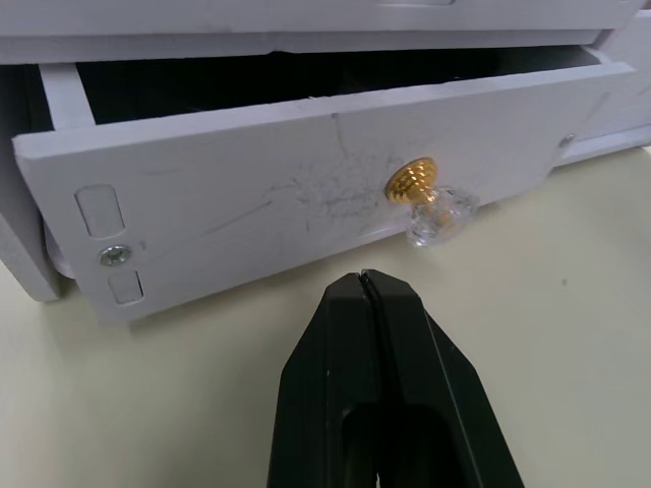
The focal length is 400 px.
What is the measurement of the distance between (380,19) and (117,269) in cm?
6.7

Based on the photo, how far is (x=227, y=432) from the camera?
89 mm

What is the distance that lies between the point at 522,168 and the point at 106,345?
4.99 inches

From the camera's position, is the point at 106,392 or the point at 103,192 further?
the point at 106,392

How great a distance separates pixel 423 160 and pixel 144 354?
3.20 inches

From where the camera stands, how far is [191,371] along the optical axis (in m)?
0.10

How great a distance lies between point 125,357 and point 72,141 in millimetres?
58

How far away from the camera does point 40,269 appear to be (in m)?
0.09

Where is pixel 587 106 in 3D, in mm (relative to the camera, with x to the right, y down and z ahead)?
(76, -40, 114)

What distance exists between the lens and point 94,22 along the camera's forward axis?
0.06 m

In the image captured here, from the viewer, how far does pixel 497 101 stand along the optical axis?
9.2 cm

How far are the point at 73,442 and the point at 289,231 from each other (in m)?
0.06

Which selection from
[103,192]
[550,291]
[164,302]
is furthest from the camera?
[550,291]

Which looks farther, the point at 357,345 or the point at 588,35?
the point at 588,35

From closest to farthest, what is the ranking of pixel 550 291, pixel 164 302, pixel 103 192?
pixel 103 192
pixel 164 302
pixel 550 291

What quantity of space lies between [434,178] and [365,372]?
0.189 ft

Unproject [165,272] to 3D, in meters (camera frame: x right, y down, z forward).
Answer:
(-0.033, 0.006, 0.082)

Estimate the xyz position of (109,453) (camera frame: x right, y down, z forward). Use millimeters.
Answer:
(-45, 44, 83)

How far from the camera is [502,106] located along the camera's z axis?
3.72 inches

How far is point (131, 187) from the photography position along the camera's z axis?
6.4 centimetres

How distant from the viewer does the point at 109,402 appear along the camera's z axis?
3.50 inches

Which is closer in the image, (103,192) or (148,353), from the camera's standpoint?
(103,192)

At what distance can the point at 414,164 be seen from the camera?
0.09 metres
